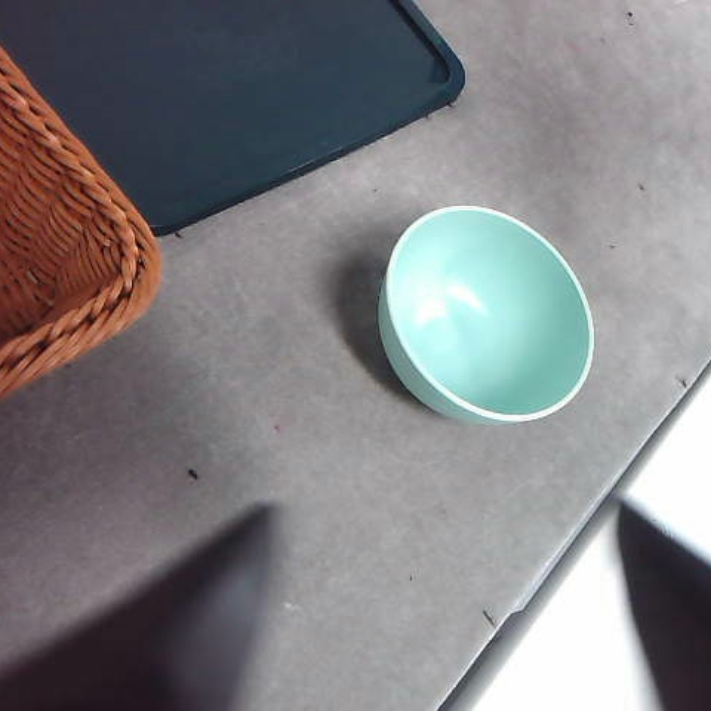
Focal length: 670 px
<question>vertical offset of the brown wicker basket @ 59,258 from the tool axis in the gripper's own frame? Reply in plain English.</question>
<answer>Move 0.010 metres up.</answer>
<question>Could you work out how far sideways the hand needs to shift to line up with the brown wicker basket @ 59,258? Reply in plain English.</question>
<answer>Looks like 0.164 metres left.</answer>
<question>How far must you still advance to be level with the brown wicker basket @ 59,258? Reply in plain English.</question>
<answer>I'd say 0.177 metres.</answer>
